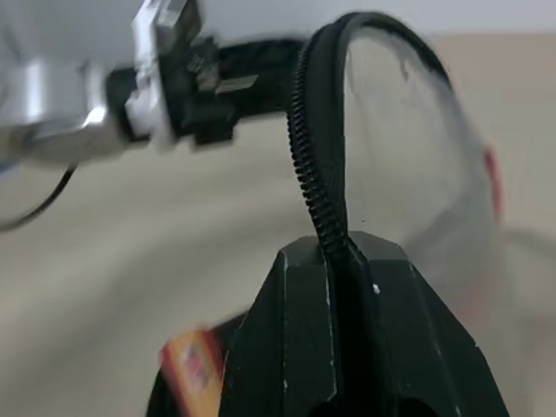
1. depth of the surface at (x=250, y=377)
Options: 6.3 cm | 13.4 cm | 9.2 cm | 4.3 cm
6.3 cm
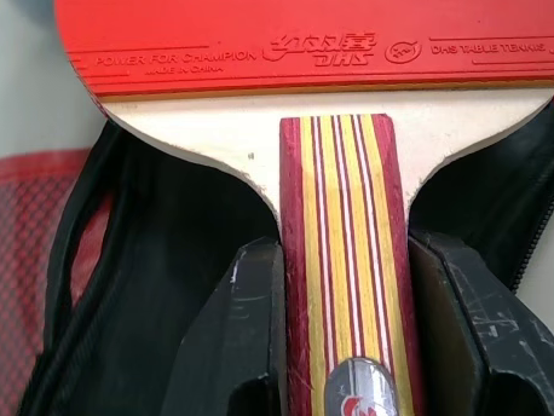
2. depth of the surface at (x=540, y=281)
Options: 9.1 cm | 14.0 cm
14.0 cm
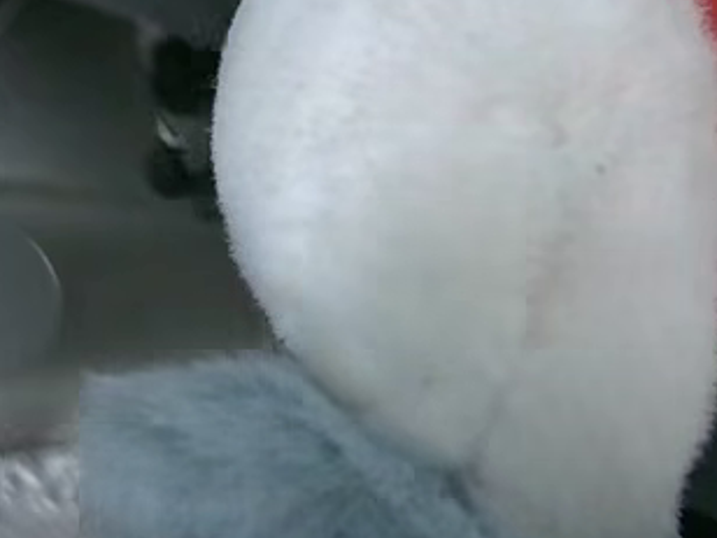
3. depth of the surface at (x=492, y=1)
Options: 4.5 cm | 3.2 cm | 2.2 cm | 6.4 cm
6.4 cm
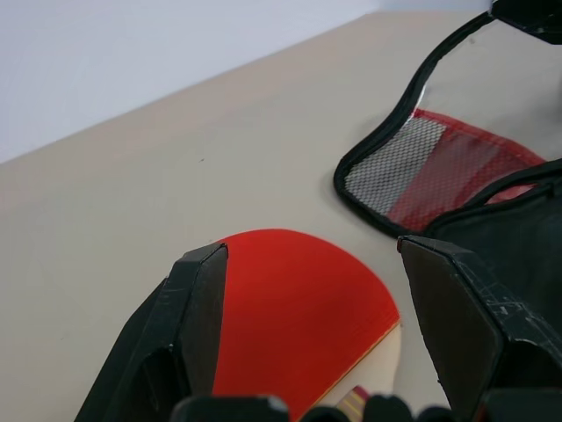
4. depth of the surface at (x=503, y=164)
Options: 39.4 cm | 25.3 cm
25.3 cm
